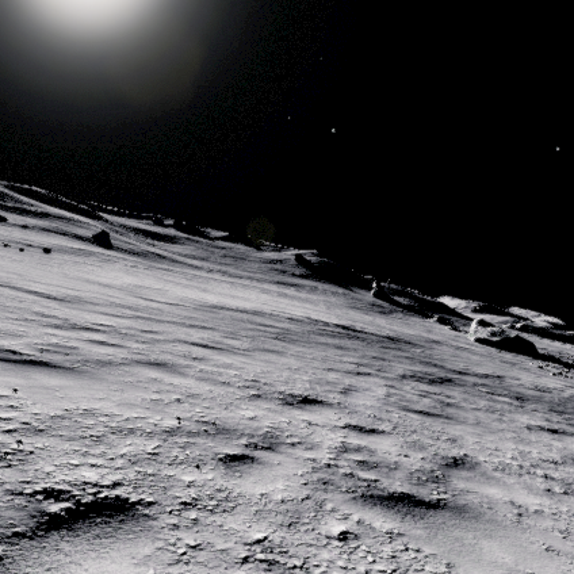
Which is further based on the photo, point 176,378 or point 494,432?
point 494,432

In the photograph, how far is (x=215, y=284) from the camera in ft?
95.6

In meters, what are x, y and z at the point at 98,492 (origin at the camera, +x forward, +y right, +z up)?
(2.50, -1.08, -1.19)

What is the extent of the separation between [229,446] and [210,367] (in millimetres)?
3191

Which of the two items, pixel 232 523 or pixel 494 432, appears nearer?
pixel 232 523

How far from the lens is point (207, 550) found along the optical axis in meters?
2.17

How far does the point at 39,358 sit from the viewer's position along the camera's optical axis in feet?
16.7

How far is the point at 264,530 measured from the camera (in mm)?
2484

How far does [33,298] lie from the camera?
9.40m

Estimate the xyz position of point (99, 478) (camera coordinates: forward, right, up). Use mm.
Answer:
(2655, -1141, -1184)

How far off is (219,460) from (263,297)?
25.6 meters

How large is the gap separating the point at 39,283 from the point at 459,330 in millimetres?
47766

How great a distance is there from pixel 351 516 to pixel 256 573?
40.7 inches

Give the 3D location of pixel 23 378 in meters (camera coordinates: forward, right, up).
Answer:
(4.24, -2.51, -0.90)

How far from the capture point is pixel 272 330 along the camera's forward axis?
46.5 feet

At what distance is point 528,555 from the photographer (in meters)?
2.92

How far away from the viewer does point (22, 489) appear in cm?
236

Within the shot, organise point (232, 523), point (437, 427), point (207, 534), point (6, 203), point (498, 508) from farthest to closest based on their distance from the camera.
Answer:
point (6, 203)
point (437, 427)
point (498, 508)
point (232, 523)
point (207, 534)

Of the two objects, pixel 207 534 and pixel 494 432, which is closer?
pixel 207 534

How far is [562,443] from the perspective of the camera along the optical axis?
7.45 metres

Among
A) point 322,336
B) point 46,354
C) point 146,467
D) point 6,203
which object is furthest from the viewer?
point 6,203

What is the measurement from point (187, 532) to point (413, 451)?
10.9 feet

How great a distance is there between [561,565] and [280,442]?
93.7 inches
